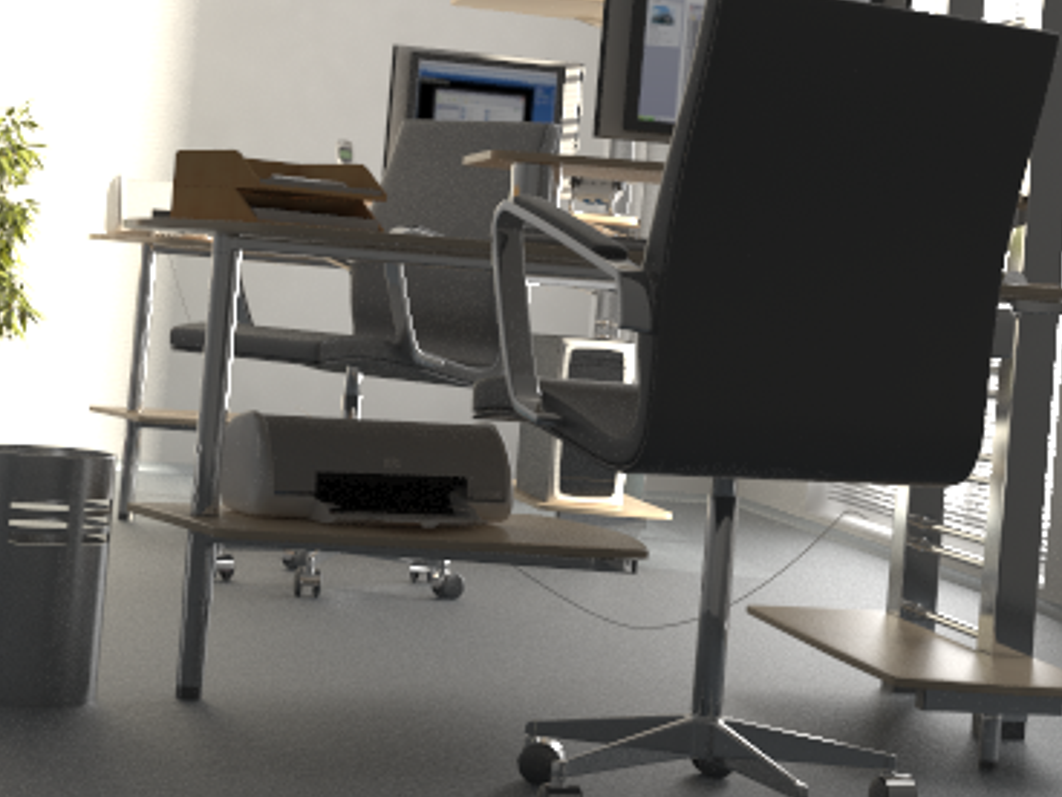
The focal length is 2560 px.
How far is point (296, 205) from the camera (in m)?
4.086
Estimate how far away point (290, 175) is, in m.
4.088
